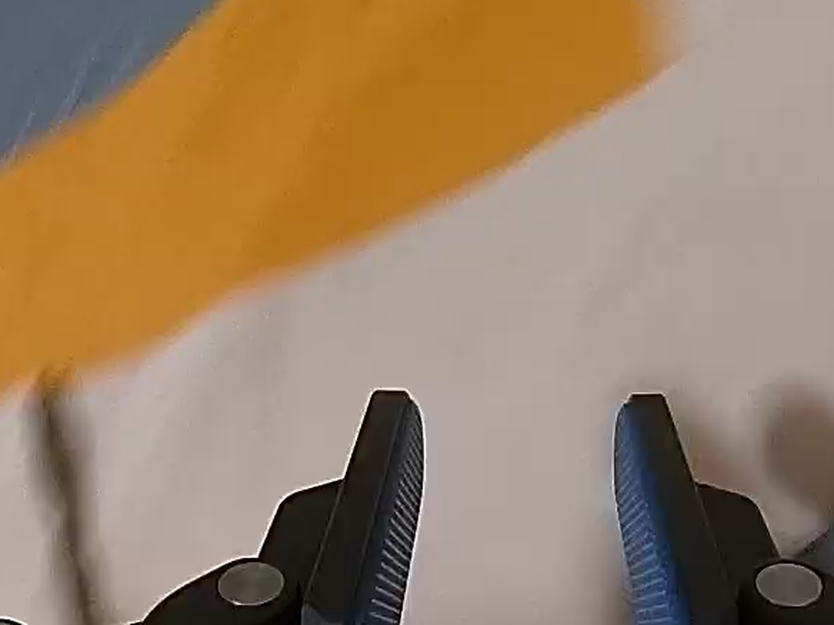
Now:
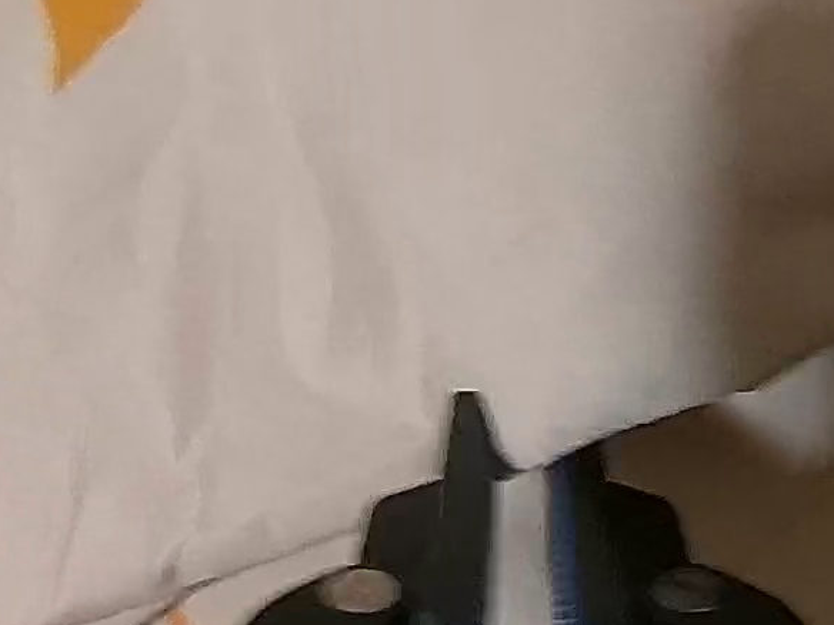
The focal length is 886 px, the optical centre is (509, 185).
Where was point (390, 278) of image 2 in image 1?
out of view
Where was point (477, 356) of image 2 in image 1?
out of view
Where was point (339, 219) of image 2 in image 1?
out of view
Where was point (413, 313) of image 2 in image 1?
out of view
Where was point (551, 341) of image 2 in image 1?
out of view
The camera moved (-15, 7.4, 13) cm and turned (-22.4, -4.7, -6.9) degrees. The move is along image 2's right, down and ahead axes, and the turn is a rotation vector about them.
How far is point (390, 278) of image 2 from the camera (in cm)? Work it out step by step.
In image 1: out of view, so can't triangulate
Depth by eye ≈ 13.2 cm
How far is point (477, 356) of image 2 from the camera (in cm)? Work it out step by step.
In image 1: out of view, so can't triangulate
Depth by eye ≈ 11.7 cm
